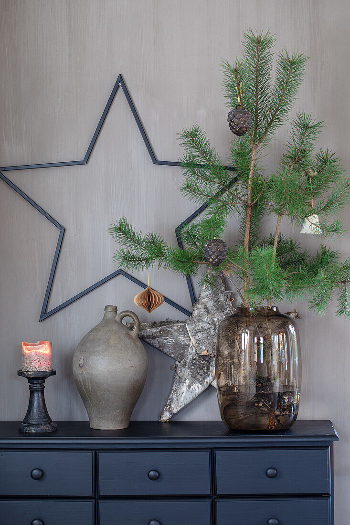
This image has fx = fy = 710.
longest side of the paper honeycomb ornament at pixel <149, 298> (feet)	0.5
real-world larger the smoky glass vase at pixel <258, 370>/the black candle holder	smoky glass vase
the paper honeycomb ornament at pixel <149, 298> measured width (feet)	0.3
the grey stoneware jug measured width (feet)	0.7
breadth of the smoky glass vase at pixel <258, 370> (feet)	0.8
